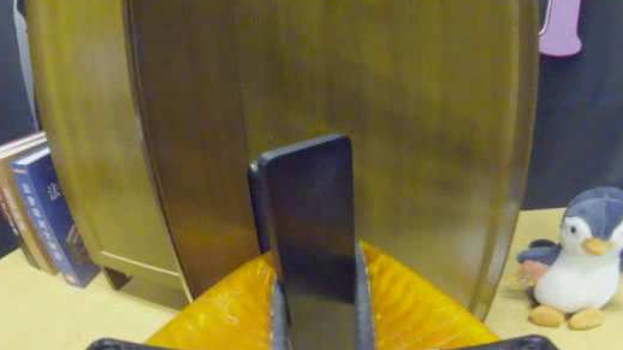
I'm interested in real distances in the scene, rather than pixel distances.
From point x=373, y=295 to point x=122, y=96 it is 358 millimetres.
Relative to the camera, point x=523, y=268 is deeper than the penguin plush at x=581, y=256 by 92 millimetres.
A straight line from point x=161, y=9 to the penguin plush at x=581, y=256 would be 527 millimetres long.
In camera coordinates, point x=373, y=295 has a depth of 116 millimetres.
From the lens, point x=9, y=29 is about 682 millimetres away.
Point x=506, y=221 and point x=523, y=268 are 227 millimetres apart.
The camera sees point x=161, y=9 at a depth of 110 millimetres.
